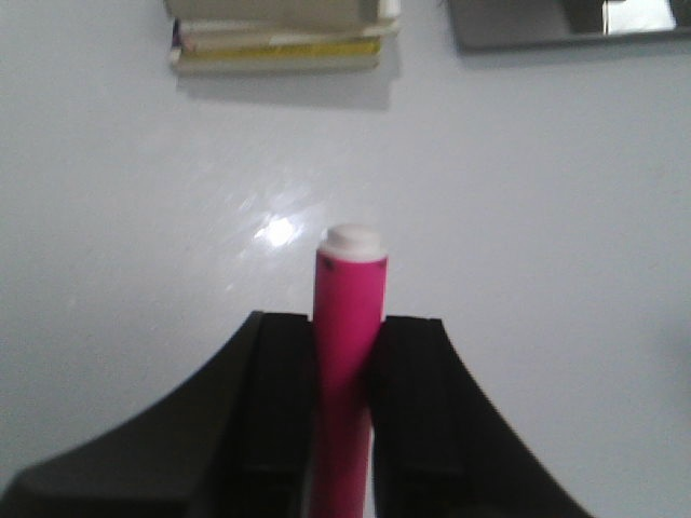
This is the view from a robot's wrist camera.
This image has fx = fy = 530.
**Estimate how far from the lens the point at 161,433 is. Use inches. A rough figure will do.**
3

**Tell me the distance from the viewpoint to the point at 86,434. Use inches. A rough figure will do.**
12

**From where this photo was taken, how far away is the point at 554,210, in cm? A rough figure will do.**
36

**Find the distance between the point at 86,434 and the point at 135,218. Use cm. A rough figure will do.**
13

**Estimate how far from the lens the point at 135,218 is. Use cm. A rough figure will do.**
35

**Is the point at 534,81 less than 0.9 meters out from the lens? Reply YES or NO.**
YES

